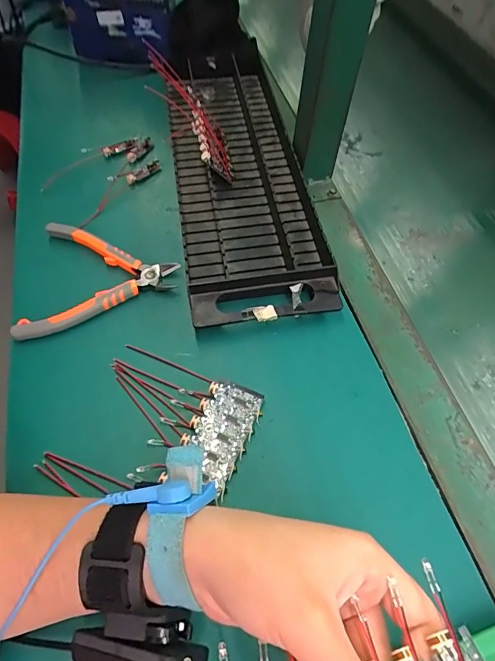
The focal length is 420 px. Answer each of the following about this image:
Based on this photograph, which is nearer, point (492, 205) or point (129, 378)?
point (129, 378)

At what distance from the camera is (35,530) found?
22.2cm

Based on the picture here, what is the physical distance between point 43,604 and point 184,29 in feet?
2.087

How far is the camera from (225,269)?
401 millimetres

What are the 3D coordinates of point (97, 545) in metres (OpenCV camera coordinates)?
(-0.073, 0.105, 0.203)

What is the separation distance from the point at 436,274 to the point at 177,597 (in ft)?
1.221

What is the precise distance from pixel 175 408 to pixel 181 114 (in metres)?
0.404

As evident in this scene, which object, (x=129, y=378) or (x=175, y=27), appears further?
(x=175, y=27)

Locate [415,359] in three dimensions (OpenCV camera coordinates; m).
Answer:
(0.146, 0.025, 0.363)

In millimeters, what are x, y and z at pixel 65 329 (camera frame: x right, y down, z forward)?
(-165, -1, 376)

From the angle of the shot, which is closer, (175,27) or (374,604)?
(374,604)

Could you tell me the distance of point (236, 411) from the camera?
1.064 feet

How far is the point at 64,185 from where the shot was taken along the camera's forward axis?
1.567 ft

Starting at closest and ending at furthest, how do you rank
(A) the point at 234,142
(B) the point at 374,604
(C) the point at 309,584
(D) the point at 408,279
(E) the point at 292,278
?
1. (C) the point at 309,584
2. (B) the point at 374,604
3. (E) the point at 292,278
4. (D) the point at 408,279
5. (A) the point at 234,142

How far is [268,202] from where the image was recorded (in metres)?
0.451

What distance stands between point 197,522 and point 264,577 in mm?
40

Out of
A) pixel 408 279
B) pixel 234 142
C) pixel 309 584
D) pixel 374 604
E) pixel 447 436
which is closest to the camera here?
pixel 309 584

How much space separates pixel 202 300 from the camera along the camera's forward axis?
1.220ft

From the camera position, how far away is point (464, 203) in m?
0.511

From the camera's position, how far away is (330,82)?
0.377m

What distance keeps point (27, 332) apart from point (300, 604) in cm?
31.3

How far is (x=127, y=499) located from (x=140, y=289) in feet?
0.759

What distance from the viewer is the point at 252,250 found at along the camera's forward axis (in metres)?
0.419
